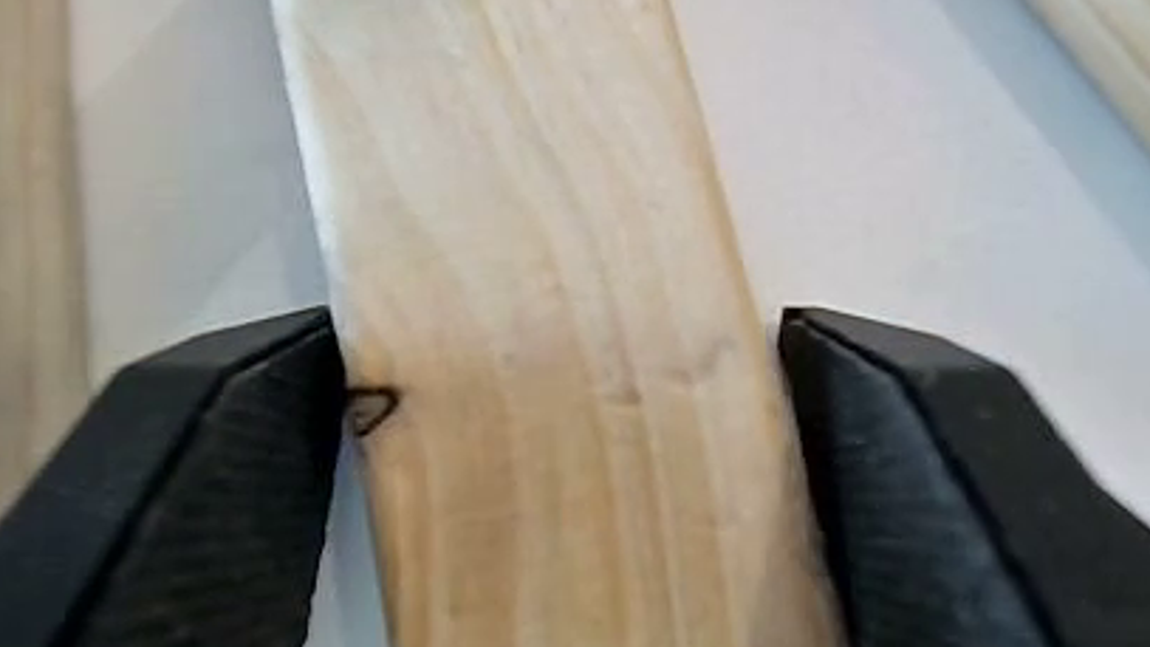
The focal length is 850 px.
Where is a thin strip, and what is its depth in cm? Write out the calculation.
Pixel: (487, 100)
Endpoints: (325, 255), (719, 183)
Span in the image = √((719 - 325)² + (255 - 183)²) = 401 px
True span ≈ 4.2 cm
Depth = focal length × true span / span in the image = 850 × 4.2 / 401 = 8.9 cm
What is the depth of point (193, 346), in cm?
8.3
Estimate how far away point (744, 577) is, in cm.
8.0
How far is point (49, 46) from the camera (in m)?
0.11
